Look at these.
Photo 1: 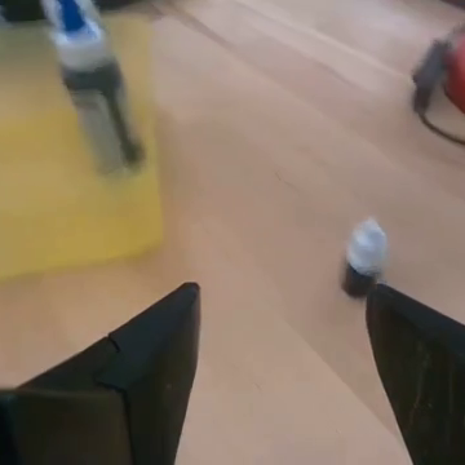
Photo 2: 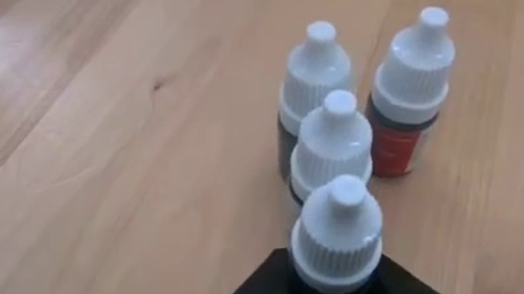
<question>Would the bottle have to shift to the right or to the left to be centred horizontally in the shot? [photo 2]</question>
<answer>left</answer>
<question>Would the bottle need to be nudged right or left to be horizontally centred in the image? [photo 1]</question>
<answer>right</answer>
